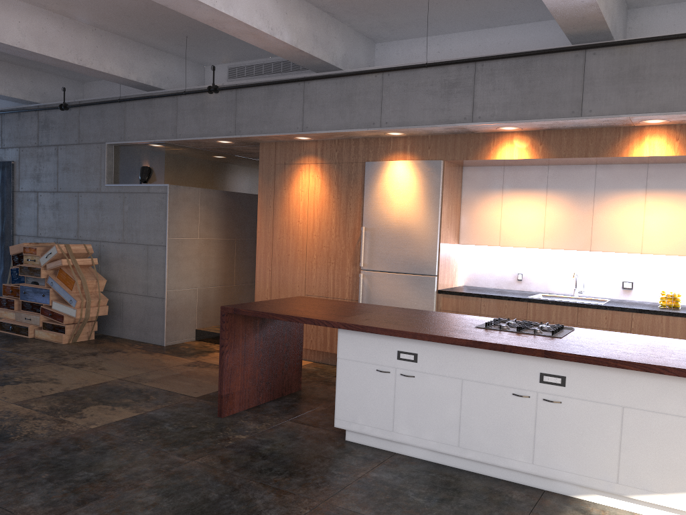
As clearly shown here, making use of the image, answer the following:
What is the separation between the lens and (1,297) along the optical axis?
338 inches

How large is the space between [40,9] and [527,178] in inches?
225

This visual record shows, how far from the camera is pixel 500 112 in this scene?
555cm

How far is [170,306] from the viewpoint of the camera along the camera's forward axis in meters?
7.95

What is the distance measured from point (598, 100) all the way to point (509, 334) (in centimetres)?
234

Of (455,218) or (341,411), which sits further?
(455,218)

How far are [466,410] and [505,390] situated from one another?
32cm

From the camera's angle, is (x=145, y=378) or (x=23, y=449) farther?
(x=145, y=378)

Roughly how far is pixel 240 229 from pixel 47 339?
9.90ft

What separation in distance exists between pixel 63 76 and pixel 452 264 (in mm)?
7387

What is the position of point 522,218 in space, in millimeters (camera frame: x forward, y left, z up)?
(6526, -1693, 574)

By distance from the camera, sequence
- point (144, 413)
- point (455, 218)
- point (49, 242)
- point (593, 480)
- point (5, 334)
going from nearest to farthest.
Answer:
point (593, 480) → point (144, 413) → point (455, 218) → point (5, 334) → point (49, 242)

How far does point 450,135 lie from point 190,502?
4418mm

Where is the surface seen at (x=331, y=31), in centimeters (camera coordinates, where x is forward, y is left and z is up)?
(652, 40, 262)

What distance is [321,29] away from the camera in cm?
634

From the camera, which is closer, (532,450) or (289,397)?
(532,450)

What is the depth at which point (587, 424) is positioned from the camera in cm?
371

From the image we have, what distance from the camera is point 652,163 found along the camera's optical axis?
5868 mm

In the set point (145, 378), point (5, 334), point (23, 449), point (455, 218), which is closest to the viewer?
point (23, 449)

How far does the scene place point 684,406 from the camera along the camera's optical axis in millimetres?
3442

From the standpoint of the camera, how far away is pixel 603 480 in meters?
3.68

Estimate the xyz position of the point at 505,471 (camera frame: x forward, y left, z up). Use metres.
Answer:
(4.04, -0.94, -1.37)

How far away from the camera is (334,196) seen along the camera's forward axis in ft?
23.2
